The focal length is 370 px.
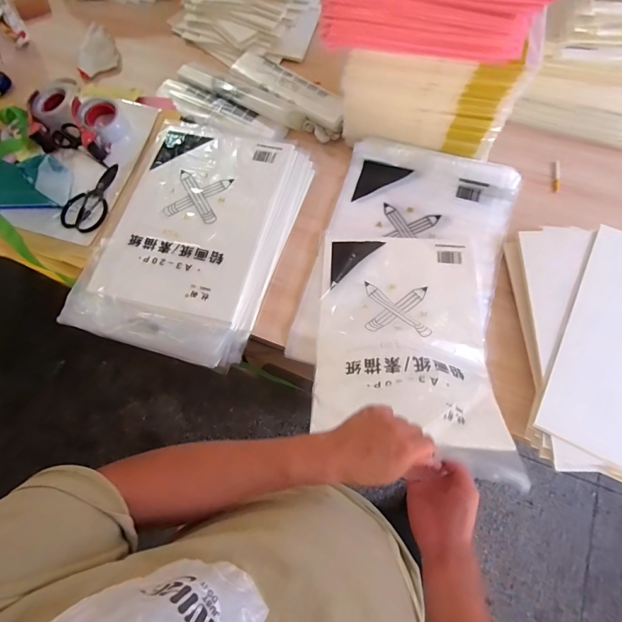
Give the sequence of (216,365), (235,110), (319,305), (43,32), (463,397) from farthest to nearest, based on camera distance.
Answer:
(43,32) > (235,110) > (319,305) > (216,365) > (463,397)

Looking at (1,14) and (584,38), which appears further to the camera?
(1,14)

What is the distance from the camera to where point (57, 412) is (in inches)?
55.90

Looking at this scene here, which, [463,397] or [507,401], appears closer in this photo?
[463,397]

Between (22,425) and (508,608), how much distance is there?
179.1 cm

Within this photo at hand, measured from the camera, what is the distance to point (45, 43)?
1.032 meters

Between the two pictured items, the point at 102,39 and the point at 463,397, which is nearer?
the point at 463,397

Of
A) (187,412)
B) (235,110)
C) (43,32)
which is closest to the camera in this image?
(235,110)

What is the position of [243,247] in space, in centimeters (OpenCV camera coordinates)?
(-12.8, -12.1, 69.5)

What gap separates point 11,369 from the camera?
1.414 m

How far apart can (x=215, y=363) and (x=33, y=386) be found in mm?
1202

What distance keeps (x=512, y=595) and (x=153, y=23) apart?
6.643ft

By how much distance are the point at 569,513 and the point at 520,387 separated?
90.5 cm

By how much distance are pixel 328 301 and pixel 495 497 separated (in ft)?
3.329

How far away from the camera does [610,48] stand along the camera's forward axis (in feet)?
2.273

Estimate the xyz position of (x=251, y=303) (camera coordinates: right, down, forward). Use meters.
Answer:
(-0.108, -0.014, 0.674)

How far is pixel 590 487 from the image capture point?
122.2 centimetres

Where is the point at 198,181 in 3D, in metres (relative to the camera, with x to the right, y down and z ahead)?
(-0.230, -0.266, 0.751)

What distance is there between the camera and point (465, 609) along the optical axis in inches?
15.07

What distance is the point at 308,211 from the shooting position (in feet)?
2.529

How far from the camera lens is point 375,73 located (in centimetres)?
63.4

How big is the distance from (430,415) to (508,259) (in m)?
0.372

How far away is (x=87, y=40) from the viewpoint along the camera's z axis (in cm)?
90.9
